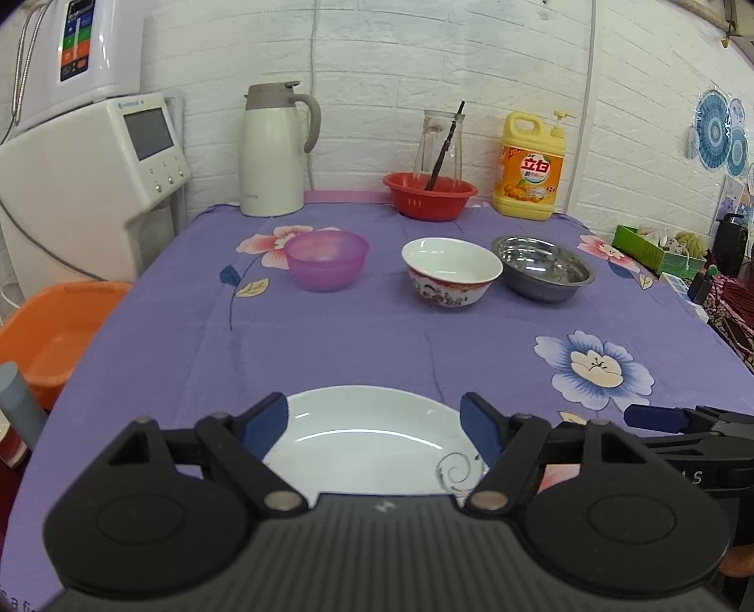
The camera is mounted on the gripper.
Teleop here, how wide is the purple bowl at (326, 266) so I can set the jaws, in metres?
~0.091 metres
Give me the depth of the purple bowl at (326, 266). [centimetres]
~37.2 centimetres
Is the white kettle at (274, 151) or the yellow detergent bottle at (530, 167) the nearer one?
the white kettle
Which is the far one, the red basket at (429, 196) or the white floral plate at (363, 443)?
the red basket
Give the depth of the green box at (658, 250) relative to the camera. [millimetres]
~751 millimetres
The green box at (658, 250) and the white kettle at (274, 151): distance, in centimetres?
~97.5 centimetres
